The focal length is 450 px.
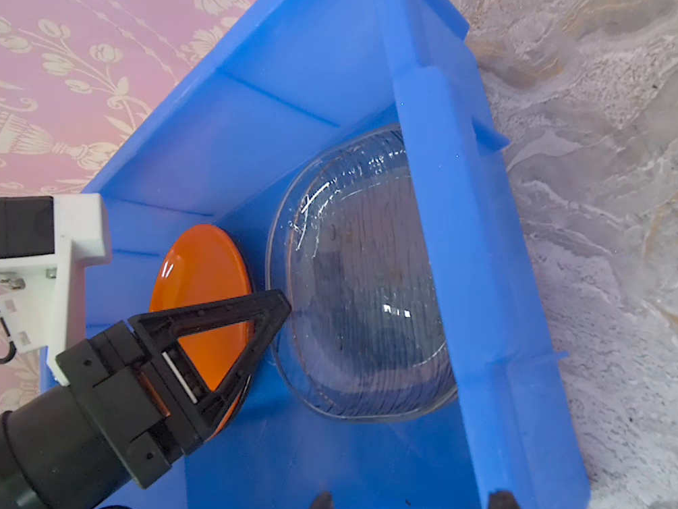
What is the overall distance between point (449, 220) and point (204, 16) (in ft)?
1.209

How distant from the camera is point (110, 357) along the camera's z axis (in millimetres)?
231

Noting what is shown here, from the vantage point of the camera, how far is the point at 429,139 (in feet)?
0.462

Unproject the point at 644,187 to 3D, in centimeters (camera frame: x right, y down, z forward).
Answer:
(13.1, -2.7, 17.6)

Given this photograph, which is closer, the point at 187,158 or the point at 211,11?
the point at 187,158

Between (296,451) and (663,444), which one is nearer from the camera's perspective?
(663,444)

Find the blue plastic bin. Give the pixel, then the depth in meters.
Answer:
(458,215), 0.131 meters

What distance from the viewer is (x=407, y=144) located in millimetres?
146

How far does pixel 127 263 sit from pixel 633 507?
15.97 inches

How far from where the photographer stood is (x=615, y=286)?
182 mm

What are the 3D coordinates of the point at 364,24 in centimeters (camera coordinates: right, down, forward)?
(1.4, -10.1, 21.5)

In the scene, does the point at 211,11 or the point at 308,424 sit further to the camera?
the point at 211,11

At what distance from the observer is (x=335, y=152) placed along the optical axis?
0.893 ft

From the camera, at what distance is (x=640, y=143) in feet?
0.587

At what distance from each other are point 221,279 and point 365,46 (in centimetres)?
20.4

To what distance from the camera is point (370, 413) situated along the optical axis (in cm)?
24.8

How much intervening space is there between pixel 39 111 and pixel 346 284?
1.308ft

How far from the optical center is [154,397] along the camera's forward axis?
0.756ft
